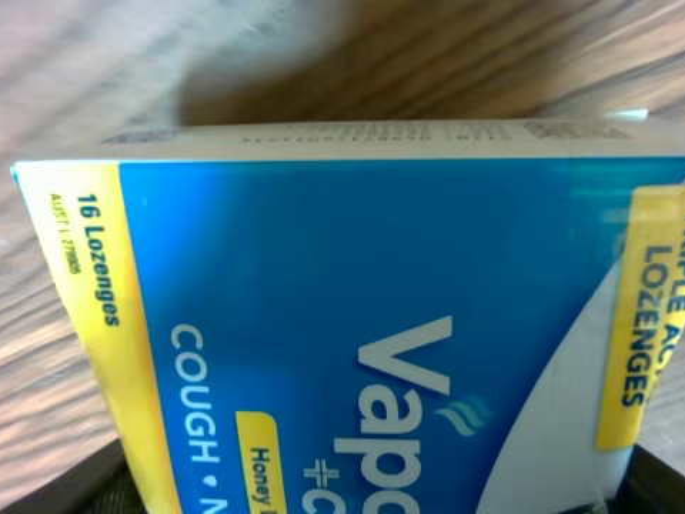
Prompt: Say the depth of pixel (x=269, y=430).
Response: 6.4 cm

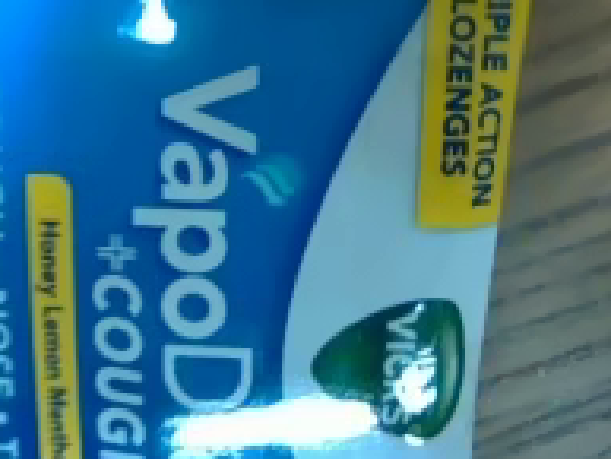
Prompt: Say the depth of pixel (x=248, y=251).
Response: 12.5 cm

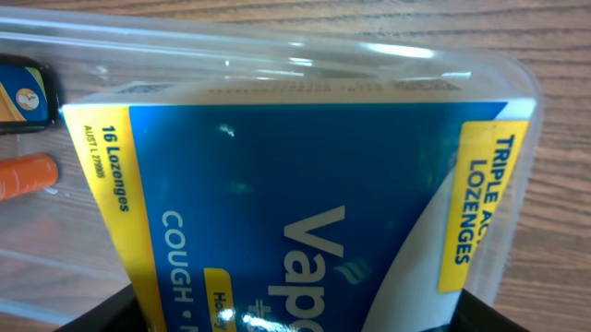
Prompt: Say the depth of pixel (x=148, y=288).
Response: 6.4 cm

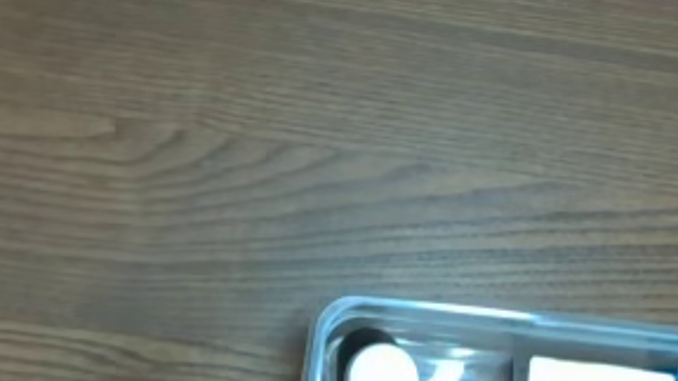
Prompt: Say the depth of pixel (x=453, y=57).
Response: 48.3 cm

